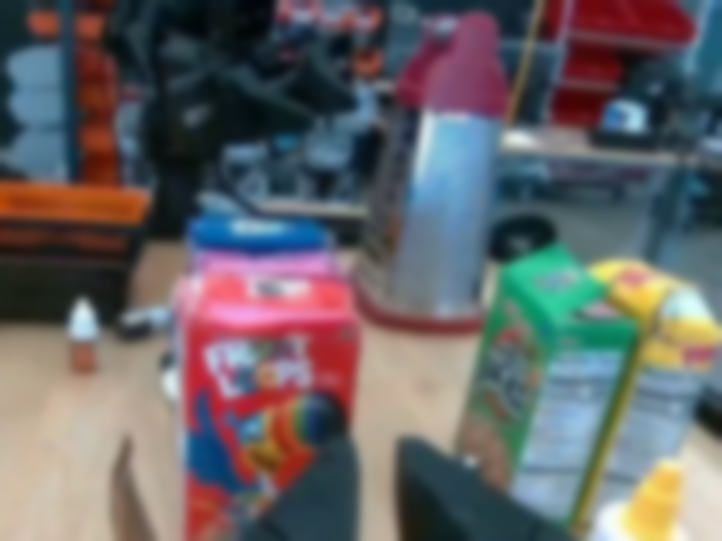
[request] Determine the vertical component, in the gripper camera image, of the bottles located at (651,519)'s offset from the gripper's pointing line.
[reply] 60mm down
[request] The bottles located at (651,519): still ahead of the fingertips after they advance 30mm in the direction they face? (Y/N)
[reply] Y
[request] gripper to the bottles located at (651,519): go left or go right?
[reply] Right
